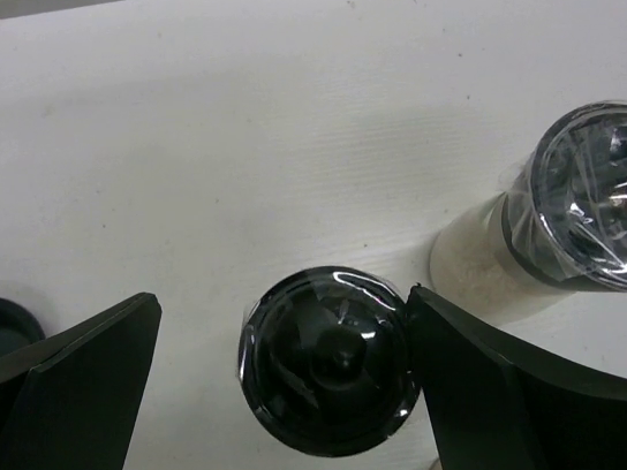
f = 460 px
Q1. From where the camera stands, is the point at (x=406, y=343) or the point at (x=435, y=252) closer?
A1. point at (x=406, y=343)

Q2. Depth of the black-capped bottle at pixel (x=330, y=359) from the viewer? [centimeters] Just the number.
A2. 12.8

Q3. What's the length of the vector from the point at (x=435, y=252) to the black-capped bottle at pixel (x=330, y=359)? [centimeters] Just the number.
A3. 14.2

